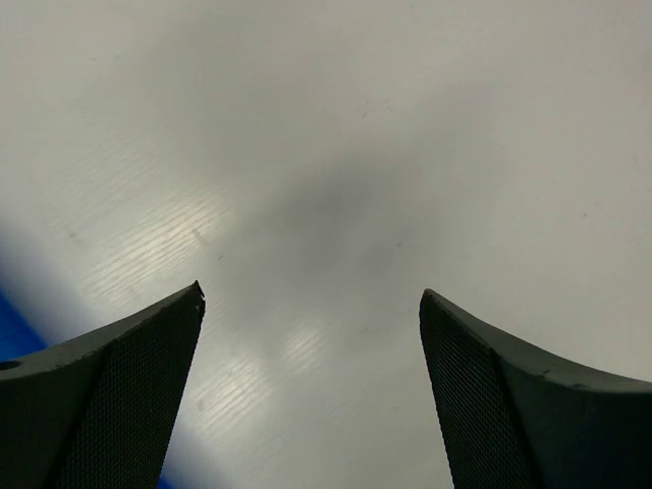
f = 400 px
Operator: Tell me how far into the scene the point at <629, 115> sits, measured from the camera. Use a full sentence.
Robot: The image puts the point at <629, 115> at a depth of 15 inches.
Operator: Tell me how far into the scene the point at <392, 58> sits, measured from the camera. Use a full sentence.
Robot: The image puts the point at <392, 58> at a depth of 13 inches.
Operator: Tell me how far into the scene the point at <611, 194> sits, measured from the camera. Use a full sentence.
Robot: The image puts the point at <611, 194> at a depth of 15 inches.
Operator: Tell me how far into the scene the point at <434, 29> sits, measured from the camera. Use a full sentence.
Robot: The image puts the point at <434, 29> at a depth of 13 inches.
